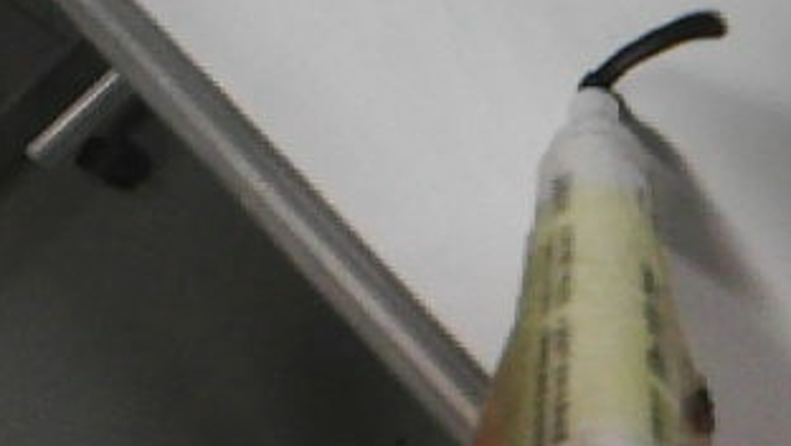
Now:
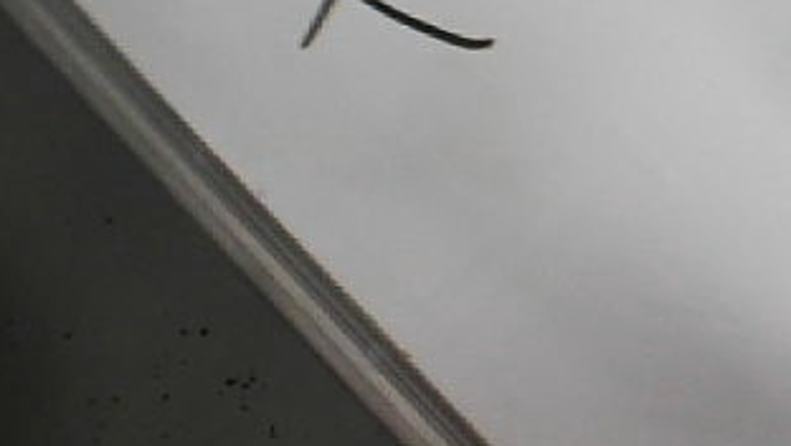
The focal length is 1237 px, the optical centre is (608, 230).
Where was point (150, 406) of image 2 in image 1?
hidden
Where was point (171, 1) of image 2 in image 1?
[417, 206]
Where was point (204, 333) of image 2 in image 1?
hidden
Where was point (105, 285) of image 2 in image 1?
hidden
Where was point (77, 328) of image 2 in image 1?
hidden
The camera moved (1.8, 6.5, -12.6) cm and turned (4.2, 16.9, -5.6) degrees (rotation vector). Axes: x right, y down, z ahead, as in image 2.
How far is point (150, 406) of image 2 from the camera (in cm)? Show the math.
In image 1: hidden, so can't triangulate
Estimated depth ≈ 111.7 cm
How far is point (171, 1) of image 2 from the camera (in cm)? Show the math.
In image 1: (417, 206)
Lens distortion: small
With the camera's turn undone = (417, 206) rotated by (-4.2, -16.9, 5.6) degrees = (12, 260)
Shift in y = 260 - 1 = 259 px
Pixels from centre = 260 - 230 = 30 px
Depth = (focal length * move down - pixels from centre * move ahead) / shift = (1237 * 6.5 - 30 * (-12.6)) / 259 = (8040.5 - (-378)) / 259 = 8418.5 / 259 = 32.5 cm
